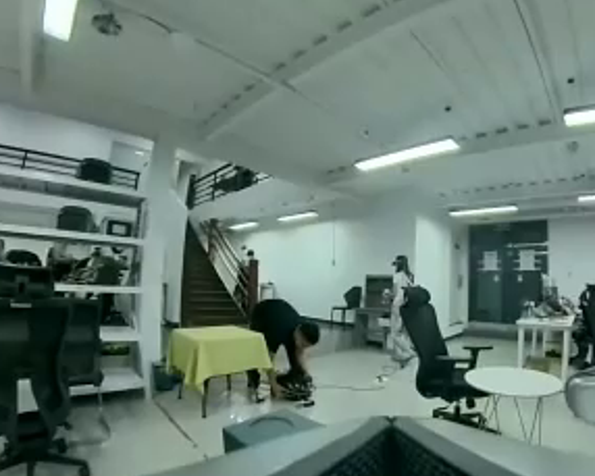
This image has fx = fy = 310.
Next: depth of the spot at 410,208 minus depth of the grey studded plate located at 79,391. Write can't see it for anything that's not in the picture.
can't see it
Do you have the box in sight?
Yes.
